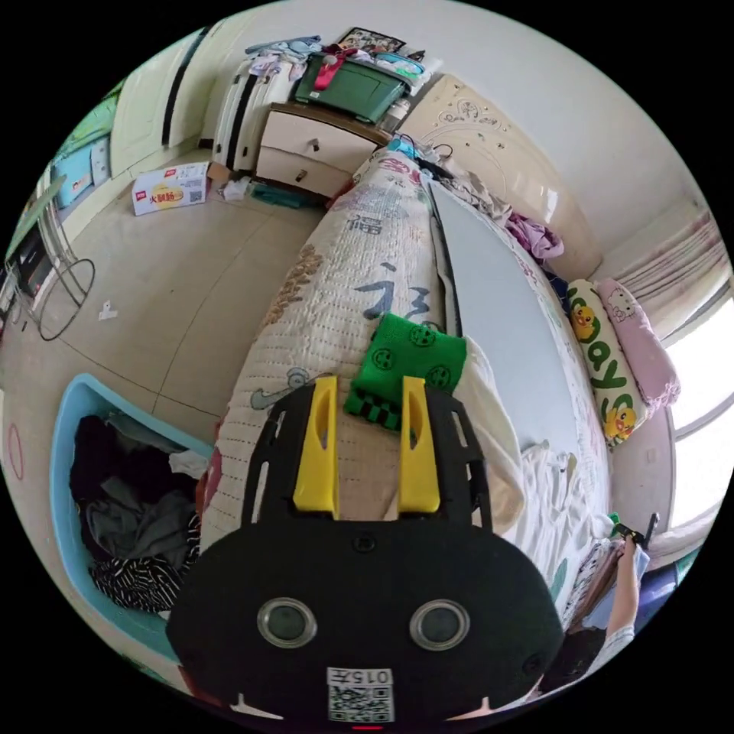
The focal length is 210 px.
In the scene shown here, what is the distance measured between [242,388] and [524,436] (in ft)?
0.980

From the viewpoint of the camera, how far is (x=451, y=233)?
346 mm

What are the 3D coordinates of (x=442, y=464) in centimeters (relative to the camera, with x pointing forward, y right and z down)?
(7.1, 2.7, 3.3)

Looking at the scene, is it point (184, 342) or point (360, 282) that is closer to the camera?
point (360, 282)

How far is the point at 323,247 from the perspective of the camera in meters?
0.228

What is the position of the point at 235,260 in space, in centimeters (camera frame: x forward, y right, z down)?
(62.6, -48.7, -41.1)

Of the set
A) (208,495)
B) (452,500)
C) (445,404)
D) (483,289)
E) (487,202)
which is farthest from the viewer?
(487,202)

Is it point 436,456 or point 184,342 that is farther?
point 184,342

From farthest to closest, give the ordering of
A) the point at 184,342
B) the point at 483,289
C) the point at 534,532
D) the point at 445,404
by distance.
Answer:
1. the point at 184,342
2. the point at 483,289
3. the point at 534,532
4. the point at 445,404

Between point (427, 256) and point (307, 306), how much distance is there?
211 millimetres

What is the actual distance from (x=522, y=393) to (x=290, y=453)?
0.946 feet

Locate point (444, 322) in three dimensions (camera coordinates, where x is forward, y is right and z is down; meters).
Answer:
(0.244, 0.091, -0.062)

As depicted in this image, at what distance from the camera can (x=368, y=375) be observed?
5.99 inches

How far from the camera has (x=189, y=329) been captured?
496mm

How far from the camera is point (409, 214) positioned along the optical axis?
324 mm

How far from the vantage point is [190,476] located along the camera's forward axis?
29.7 centimetres

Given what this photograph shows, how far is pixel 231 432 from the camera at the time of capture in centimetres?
13.7

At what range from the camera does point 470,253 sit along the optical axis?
347 millimetres

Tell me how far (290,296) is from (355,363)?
0.095 m

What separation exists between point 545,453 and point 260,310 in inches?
30.08

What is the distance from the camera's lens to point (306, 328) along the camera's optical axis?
0.578 ft

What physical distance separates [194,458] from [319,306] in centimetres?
34.2
